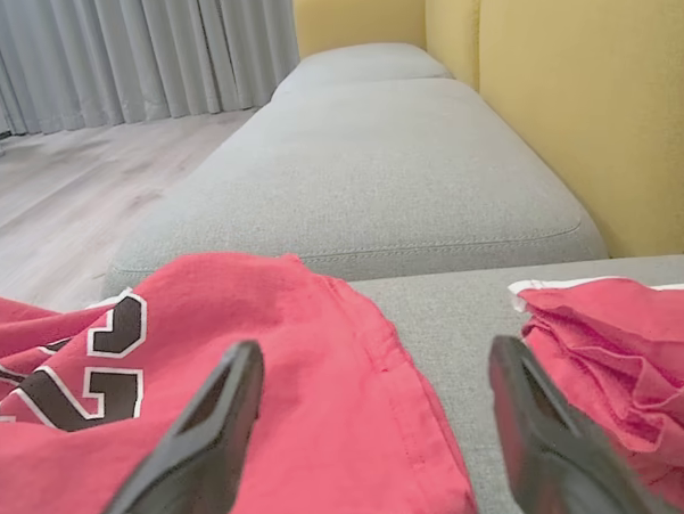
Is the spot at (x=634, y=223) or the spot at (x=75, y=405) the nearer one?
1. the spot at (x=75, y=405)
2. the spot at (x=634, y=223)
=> 1
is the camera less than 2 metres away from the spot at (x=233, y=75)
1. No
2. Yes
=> 1
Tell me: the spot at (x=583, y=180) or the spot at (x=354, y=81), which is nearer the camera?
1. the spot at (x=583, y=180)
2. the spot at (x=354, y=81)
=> 1
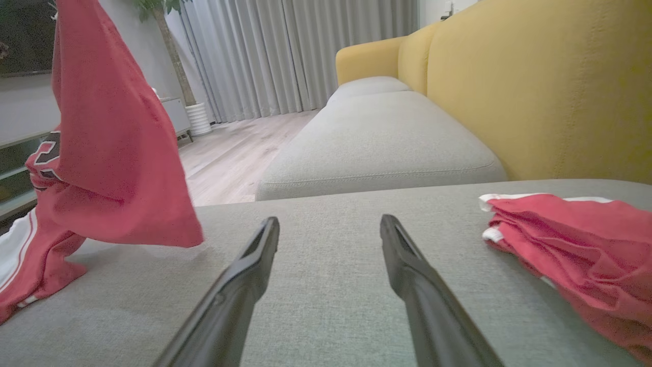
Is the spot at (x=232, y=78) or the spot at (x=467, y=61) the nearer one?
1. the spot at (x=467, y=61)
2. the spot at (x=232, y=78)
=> 1
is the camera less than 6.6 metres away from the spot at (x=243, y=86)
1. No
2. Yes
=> 2
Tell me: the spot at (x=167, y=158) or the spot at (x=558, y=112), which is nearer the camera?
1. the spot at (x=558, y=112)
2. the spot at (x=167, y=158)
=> 2
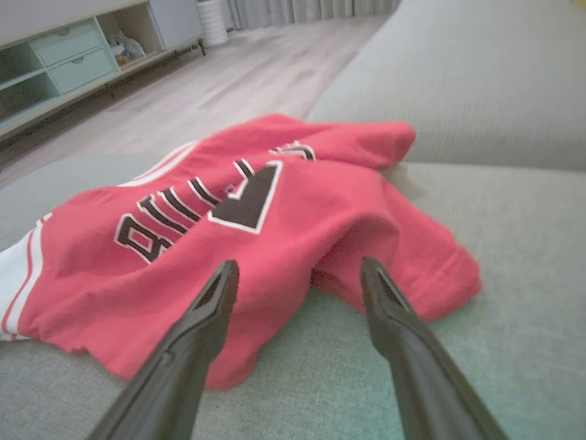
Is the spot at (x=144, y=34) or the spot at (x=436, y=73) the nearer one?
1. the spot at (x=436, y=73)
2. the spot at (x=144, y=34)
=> 1
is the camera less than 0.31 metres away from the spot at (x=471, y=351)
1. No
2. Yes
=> 2
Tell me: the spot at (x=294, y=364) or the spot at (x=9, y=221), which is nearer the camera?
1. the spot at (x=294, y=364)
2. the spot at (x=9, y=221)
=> 1
